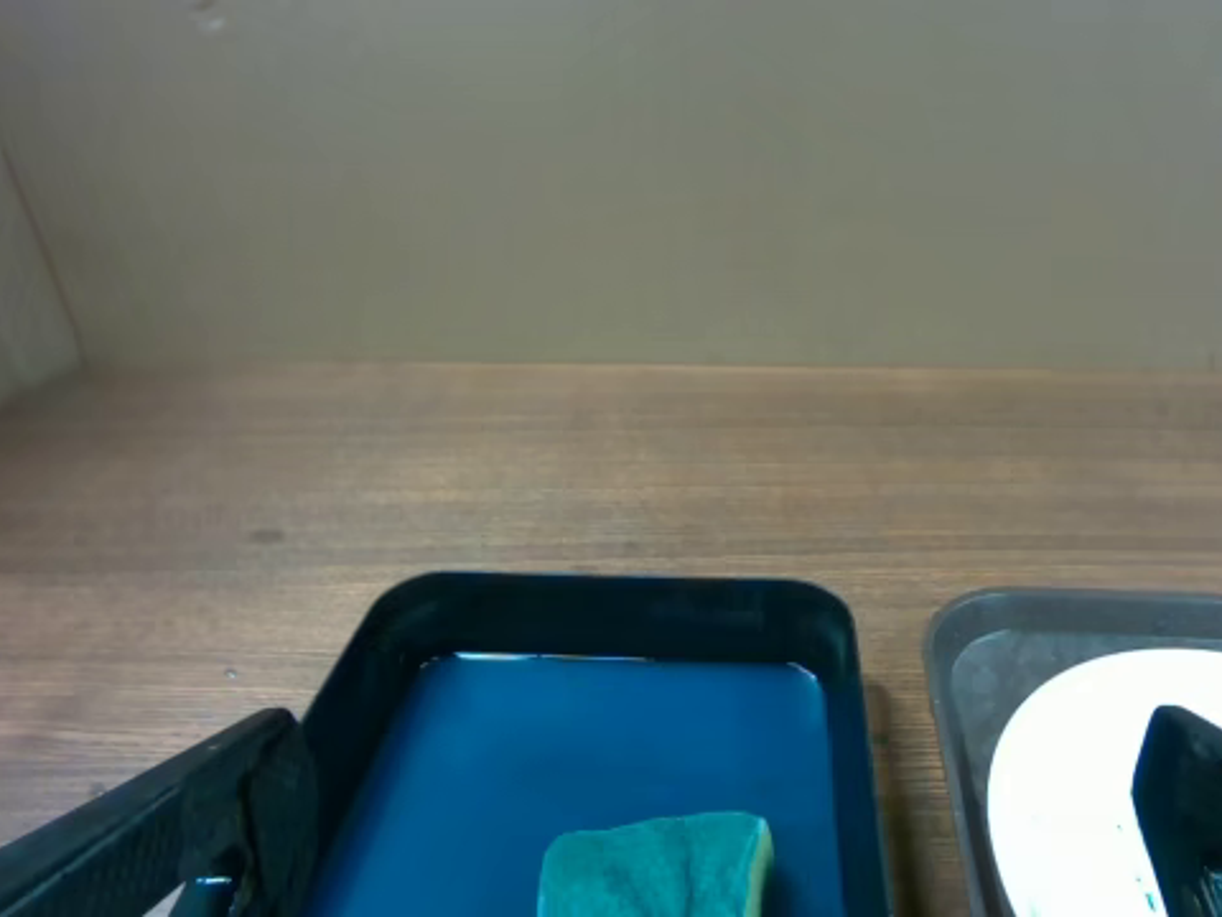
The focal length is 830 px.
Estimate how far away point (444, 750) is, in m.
0.308
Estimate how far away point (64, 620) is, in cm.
38.0
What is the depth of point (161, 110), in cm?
55.2
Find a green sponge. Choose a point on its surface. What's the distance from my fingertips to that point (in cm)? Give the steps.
Where the fingertips would meet: pixel (721, 752), depth ≈ 9.5 cm
Green sponge: pixel (678, 867), depth ≈ 23.1 cm
Ahead = object depth - fingertip depth = 23.1 - 9.5 = 13.6 cm
Right of the fingertips ≈ -1.4 cm
Down from the fingertips ≈ 8.0 cm
Distance = √(ahead² + right² + down²) = √(13.6² + (-1.4)² + 8.0²) = 15.8 cm
